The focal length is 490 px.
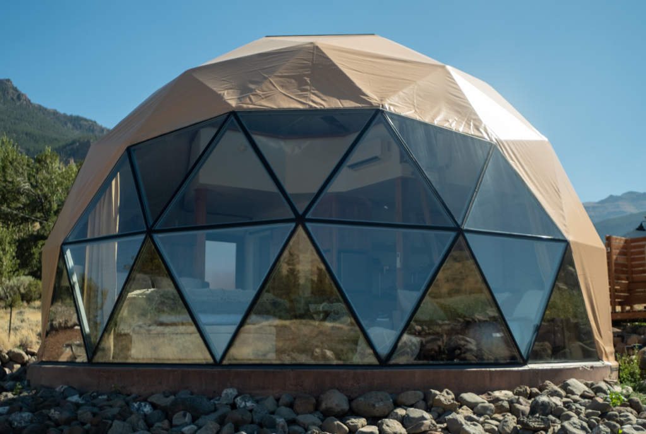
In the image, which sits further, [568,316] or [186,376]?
[568,316]

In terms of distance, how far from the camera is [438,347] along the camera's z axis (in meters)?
7.34

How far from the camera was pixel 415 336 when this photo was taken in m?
7.25

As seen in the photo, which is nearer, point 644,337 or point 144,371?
point 144,371

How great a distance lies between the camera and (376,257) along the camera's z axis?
24.2 ft

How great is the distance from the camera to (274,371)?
6.95 meters

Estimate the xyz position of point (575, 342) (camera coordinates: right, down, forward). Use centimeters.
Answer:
(438, 219, 844)

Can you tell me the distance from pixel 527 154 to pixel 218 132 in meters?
5.84

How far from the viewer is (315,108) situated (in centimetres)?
813

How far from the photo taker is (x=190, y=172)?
810cm

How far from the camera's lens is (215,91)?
891 centimetres

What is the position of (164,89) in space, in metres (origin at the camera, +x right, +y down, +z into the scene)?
(-3.39, -2.72, 10.38)

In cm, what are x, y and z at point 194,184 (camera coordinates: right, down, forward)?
(-212, -54, 803)

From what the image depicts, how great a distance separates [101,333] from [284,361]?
11.0ft

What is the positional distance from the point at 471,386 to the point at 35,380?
7.46 meters

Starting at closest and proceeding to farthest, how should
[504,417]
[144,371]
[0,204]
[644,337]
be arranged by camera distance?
[504,417]
[144,371]
[644,337]
[0,204]

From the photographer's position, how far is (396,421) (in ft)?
20.1

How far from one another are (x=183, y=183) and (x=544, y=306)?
6.37 m

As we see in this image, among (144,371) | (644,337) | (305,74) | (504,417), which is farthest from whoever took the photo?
(644,337)

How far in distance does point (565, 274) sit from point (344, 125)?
4.72 meters

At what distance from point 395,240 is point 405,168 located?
1.28m

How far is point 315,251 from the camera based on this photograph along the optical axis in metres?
7.28

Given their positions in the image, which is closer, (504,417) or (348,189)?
(504,417)
